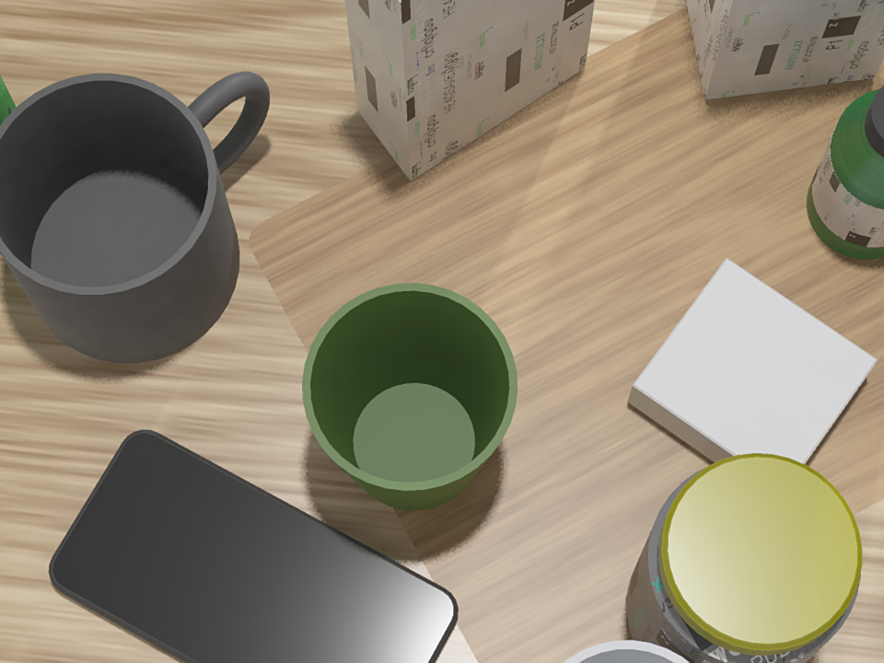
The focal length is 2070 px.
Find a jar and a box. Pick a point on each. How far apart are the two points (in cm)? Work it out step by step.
Jar: at (747, 564), depth ≈ 69.0 cm
Box: at (750, 373), depth ≈ 80.8 cm
Offset in the image plane ≈ 6.4 cm
Depth offset = 80.8 - 69.0 = 11.8 cm
Straight-line distance = √(offset in the image plane² + depth offset²) = √(6.4² + 11.8²) = 13.4 cm
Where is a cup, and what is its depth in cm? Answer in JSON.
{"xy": [410, 392], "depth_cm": 82.8}
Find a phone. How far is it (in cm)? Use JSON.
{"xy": [238, 570], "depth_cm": 80.3}
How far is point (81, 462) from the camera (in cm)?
82.5
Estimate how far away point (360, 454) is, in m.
0.821
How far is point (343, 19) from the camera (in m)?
0.882
